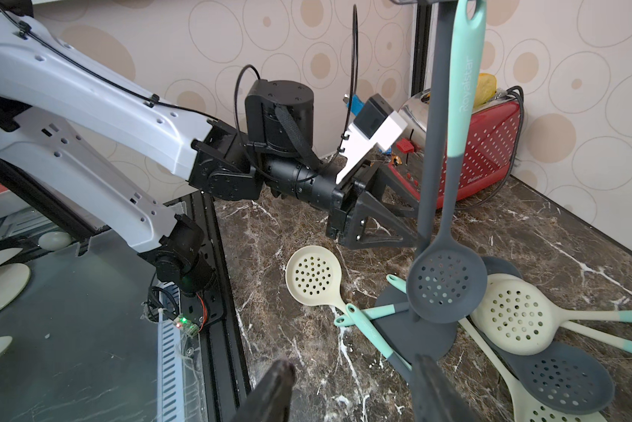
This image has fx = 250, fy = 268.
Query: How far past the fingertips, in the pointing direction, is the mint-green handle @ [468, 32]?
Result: Close to 0.130 m.
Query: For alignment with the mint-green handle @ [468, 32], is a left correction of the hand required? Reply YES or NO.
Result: NO
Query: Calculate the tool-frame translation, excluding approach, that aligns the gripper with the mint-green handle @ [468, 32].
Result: You'd move 0.071 m to the right and 0.118 m up.
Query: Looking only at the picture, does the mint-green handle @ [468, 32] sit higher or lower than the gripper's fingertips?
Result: The mint-green handle @ [468, 32] is higher in the picture.
